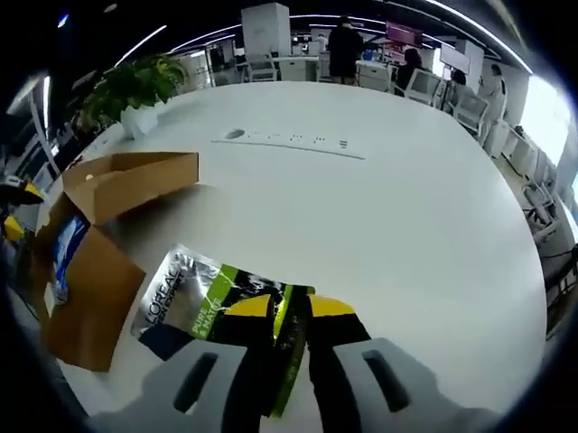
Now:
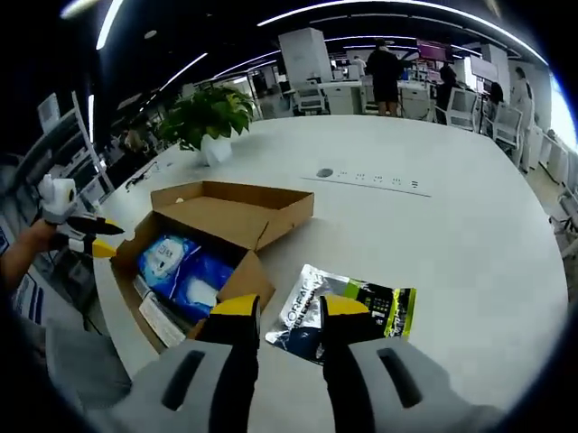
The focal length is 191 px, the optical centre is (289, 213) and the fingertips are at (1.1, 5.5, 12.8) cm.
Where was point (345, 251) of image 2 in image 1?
[225, 223]
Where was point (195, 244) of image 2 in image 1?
[82, 222]
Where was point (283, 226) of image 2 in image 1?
[135, 194]
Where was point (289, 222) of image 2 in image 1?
[149, 189]
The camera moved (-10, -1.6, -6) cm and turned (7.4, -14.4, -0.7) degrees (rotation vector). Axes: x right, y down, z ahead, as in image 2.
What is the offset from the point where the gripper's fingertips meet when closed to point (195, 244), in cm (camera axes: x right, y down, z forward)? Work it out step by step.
Match in image 1: (82, 222)
Lens distortion: too large to triangulate
Depth ≈ 26.4 cm
Right of the camera ≈ -14.4 cm
Down from the camera ≈ 4.7 cm
Offset = (right, down, depth) - fingertips = (-14.4, 4.7, 26.4) - (1.1, 5.5, 12.8) = (-15.5, -0.8, 13.6) cm
Between the fingers? no
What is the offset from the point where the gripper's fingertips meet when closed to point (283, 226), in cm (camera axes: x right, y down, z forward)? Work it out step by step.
Match in image 1: (135, 194)
Lens distortion: too large to triangulate
Depth ≈ 23.1 cm
Right of the camera = (x - centre x) * depth / focal length = (283 - 289) * 23.1 / 191 = -0.7 cm
Down from the camera = (y - centre y) * depth / focal length = (226 - 213) * 23.1 / 191 = 1.6 cm
Offset = (right, down, depth) - fingertips = (-0.7, 1.6, 23.1) - (1.1, 5.5, 12.8) = (-1.8, -3.9, 10.3) cm
Between the fingers? no
